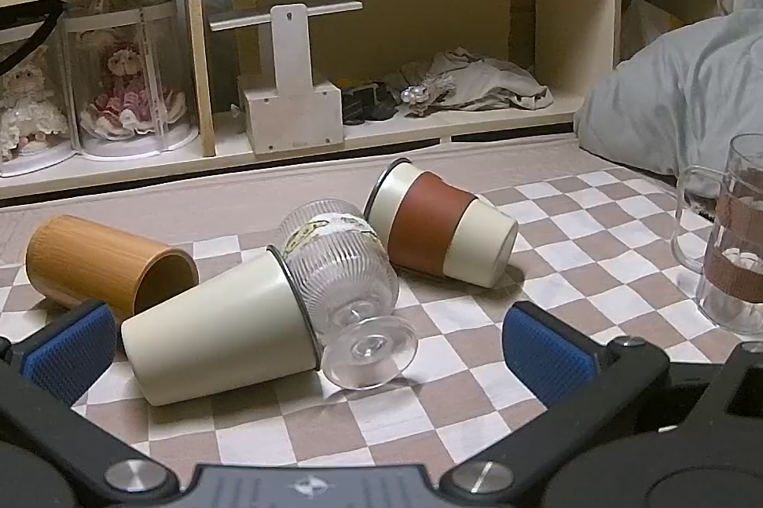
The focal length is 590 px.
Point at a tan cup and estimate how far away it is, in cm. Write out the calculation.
Position in the image: (233, 330)
Edge pixels: (194, 287), (239, 386)
Apparent size = sqrt((239 - 194)**2 + (386 - 287)**2) = 109 px
True size ~ 6.4 cm
Depth = focal length * true size / apparent size = 590 * 6.4 / 109 = 34.6 cm
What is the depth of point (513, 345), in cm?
13.2
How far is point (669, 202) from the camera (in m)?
0.515
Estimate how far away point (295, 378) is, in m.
0.355
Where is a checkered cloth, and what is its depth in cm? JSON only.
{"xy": [592, 256], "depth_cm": 45.5}
